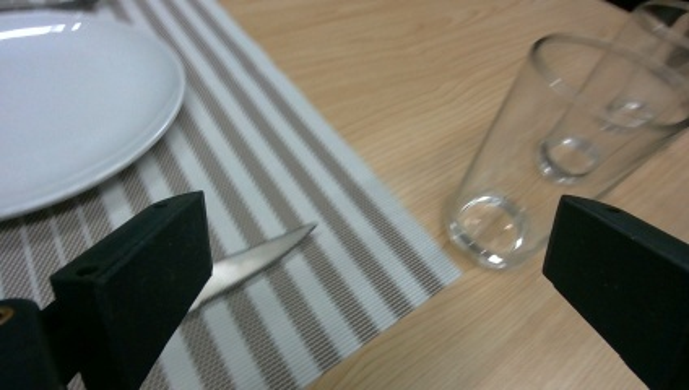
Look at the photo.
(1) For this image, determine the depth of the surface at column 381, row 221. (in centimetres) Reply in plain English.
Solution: The surface at column 381, row 221 is at a depth of 21.5cm.
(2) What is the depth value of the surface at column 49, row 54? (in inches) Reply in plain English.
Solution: From the lens, the surface at column 49, row 54 is about 10.3in away.
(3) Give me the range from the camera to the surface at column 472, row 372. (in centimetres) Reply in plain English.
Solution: From the viewpoint of this photo, the surface at column 472, row 372 is 16.8cm away.
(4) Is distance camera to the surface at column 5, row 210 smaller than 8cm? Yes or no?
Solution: no
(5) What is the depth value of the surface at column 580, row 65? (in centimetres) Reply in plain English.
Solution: In camera coordinates, the surface at column 580, row 65 has a depth of 16.6cm.
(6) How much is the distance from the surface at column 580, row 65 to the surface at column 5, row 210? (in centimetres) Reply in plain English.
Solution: The vector from the surface at column 580, row 65 to the surface at column 5, row 210 has a length of 28.7cm.
